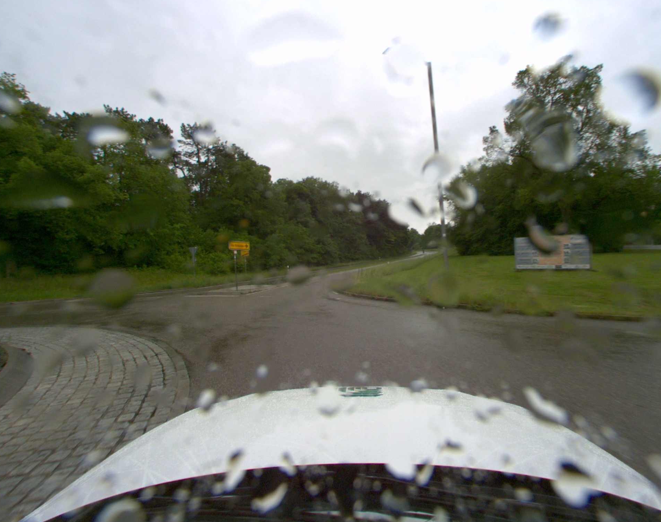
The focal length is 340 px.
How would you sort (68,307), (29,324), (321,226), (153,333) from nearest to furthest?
(153,333), (29,324), (68,307), (321,226)

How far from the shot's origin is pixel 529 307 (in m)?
8.35

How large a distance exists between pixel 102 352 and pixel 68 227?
2046 cm

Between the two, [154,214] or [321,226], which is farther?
[321,226]

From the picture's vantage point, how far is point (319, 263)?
57.0 m

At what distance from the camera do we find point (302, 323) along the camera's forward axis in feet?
28.2

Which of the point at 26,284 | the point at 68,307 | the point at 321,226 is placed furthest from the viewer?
the point at 321,226

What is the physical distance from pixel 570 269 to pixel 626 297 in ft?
26.9

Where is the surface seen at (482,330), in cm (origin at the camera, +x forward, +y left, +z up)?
(670, -314, -141)

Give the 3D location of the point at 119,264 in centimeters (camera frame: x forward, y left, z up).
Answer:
(3275, 1966, -29)

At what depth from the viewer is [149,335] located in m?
8.11

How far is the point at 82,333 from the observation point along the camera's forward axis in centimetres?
879

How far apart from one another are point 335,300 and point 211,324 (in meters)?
5.44

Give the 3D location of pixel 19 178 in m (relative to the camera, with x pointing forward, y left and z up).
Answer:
(19.09, 16.63, 4.39)

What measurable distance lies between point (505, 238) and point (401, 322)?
44399mm

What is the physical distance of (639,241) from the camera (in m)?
54.3

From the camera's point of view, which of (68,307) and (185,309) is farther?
(68,307)

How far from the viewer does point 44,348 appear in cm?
706

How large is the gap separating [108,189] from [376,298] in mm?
20468

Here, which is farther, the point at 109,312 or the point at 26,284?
the point at 26,284

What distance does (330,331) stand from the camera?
25.0 feet

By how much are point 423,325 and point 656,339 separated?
3.99 metres

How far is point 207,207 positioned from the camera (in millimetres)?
48341
